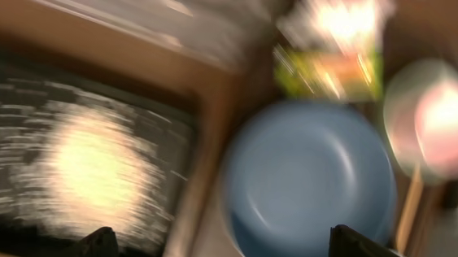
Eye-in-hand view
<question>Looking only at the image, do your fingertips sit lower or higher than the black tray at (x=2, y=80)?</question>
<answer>lower</answer>
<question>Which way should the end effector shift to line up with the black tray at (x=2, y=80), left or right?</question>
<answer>left</answer>
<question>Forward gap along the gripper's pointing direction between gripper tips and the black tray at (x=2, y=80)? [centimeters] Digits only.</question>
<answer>20.4</answer>
